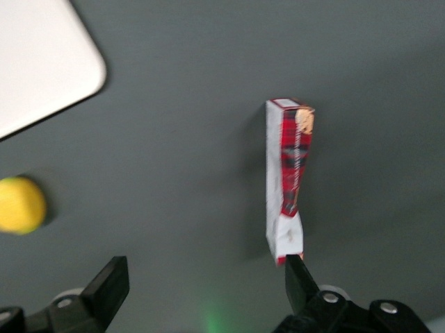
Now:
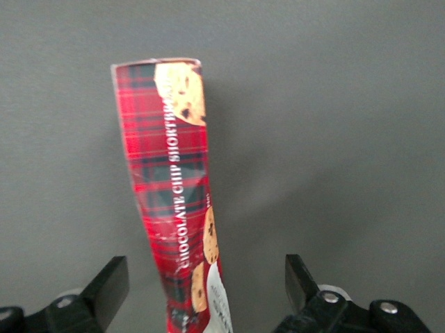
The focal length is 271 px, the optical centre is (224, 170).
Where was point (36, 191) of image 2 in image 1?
[198, 147]
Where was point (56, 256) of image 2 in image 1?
[202, 178]
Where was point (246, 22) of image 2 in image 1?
[306, 69]
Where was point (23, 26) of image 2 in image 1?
[204, 71]
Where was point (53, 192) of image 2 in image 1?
[205, 148]
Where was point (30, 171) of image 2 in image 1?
[196, 137]
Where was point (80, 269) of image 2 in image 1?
[211, 185]
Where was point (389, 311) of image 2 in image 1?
on the gripper
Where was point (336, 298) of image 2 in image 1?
on the gripper
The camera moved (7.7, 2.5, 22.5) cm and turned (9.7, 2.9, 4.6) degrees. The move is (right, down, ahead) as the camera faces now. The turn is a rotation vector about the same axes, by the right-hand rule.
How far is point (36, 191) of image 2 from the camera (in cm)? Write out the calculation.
Match in image 1: (198, 147)
Lens distortion: small
Without the rotation = (198, 147) rotated by (-9.7, -2.9, -4.6) degrees = (184, 196)
Parallax in x = 184 − 36 = 148 px
Pixels from centre = 184 − 224 = -40 px
Depth = (focal length × move right − pixels from centre × move ahead) ÷ parallax = (271 × 7.7 − (-40) × 22.5) ÷ 148 = (2086.7 − (-900)) ÷ 148 = 2986.7 ÷ 148 = 20.2 cm
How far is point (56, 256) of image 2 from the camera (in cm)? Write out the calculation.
Match in image 1: (202, 178)
Lens distortion: small
Without the rotation = (202, 178) rotated by (-9.7, -2.9, -4.6) degrees = (190, 227)
Parallax in x = 190 − 56 = 134 px
Pixels from centre = 190 − 224 = -34 px
Depth = (focal length × move right − pixels from centre × move ahead) ÷ parallax = (271 × 7.7 − (-34) × 22.5) ÷ 134 = (2086.7 − (-765)) ÷ 134 = 2851.7 ÷ 134 = 21.3 cm
